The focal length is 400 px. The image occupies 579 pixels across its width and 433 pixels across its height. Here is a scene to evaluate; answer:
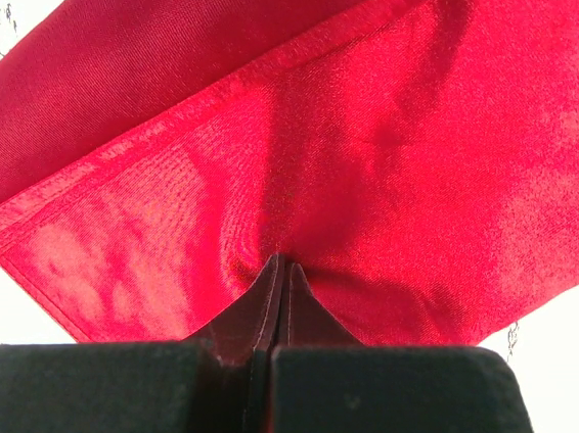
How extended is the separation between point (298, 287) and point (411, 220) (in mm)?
51

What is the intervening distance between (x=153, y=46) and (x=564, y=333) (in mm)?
180

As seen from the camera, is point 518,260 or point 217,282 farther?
point 217,282

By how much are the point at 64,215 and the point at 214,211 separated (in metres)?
0.065

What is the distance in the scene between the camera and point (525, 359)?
0.152 metres

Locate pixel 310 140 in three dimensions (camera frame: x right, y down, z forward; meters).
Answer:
(0.007, -0.025, 0.134)

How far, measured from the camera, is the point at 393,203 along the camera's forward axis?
0.448 feet

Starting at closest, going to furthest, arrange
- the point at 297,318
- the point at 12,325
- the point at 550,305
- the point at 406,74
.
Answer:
the point at 297,318, the point at 406,74, the point at 550,305, the point at 12,325

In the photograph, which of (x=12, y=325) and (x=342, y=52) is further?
(x=12, y=325)

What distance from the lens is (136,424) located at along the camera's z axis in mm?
30

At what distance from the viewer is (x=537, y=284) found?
13.9 centimetres

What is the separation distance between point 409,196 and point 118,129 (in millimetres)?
104

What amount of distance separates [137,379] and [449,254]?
126 millimetres

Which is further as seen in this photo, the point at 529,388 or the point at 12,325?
the point at 12,325

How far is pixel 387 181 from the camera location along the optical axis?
5.31 inches

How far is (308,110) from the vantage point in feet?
0.433

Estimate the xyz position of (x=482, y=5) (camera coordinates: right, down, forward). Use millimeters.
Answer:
(56, -61, 113)

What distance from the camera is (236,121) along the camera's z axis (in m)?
0.137

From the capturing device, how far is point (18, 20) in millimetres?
142

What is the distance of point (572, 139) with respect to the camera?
0.401 feet

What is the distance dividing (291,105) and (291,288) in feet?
0.198

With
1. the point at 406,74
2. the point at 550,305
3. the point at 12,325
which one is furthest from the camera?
the point at 12,325

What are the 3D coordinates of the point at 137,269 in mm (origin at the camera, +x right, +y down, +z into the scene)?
(-61, 21, 162)
